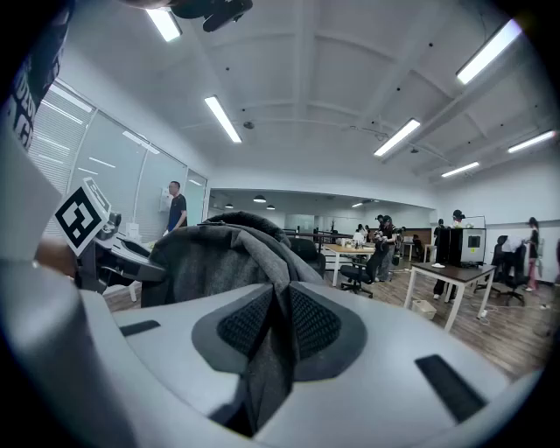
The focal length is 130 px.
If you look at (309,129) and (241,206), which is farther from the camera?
(241,206)

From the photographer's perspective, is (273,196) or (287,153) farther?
(273,196)

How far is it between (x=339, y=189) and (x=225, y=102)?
3.717 meters

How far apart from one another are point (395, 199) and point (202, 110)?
5.823 meters

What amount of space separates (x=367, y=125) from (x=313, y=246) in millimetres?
3335

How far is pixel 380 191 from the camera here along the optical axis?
354.2 centimetres

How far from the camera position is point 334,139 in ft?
10.490

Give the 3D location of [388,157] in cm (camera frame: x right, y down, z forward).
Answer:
(329.3, -189.8, 316.0)

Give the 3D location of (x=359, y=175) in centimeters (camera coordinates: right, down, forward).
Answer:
(237.8, -135.8, 358.7)

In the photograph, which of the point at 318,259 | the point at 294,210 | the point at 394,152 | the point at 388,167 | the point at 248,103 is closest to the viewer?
the point at 318,259

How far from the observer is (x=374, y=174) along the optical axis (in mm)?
3544

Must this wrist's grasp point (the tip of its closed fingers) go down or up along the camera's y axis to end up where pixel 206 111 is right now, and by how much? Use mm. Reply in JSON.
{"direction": "up", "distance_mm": 2399}

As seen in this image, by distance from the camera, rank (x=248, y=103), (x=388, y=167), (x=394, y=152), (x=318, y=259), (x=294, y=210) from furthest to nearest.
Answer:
(x=294, y=210) > (x=388, y=167) > (x=394, y=152) > (x=248, y=103) > (x=318, y=259)

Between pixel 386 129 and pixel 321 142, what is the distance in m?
1.778

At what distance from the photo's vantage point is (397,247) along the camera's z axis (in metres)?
2.142

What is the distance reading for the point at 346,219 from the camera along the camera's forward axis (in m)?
5.171

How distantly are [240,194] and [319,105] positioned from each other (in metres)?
4.181

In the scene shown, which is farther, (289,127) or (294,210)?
(294,210)

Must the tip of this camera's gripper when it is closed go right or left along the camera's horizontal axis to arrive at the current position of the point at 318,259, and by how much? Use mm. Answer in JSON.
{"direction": "right", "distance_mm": 328}

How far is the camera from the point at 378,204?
5.050 meters

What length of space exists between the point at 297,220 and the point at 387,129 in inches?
162.08

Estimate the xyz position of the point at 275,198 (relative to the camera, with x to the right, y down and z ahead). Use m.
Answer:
(-0.256, -0.873, 5.265)

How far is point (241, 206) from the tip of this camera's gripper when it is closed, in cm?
550.0

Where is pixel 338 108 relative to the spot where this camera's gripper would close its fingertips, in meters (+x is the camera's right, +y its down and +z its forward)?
(1.253, -2.494, 2.153)

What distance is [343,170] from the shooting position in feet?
11.845

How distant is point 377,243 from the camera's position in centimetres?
203.4

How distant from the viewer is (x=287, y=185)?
372.2 centimetres
